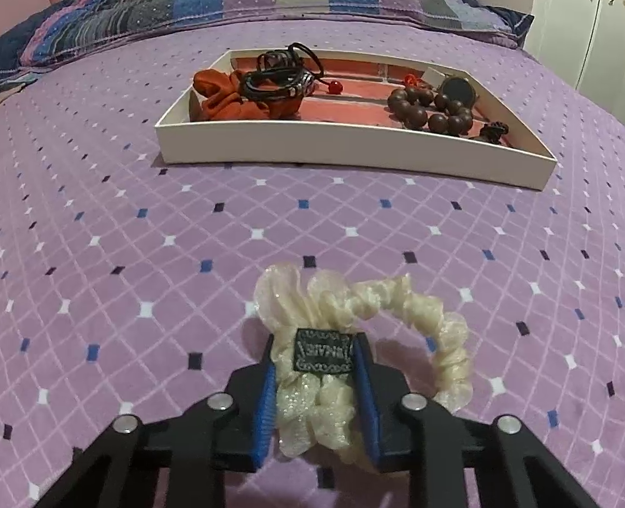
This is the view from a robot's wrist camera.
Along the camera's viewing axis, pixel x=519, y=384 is 11.6 centimetres out.
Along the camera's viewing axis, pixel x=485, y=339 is 13.3 centimetres out.
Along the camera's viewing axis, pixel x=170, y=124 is 22.6 centimetres out.
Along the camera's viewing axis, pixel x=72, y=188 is 21.0 centimetres out.
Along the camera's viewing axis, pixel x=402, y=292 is 11.3 centimetres out.
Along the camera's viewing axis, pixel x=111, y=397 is 10.8 centimetres out.
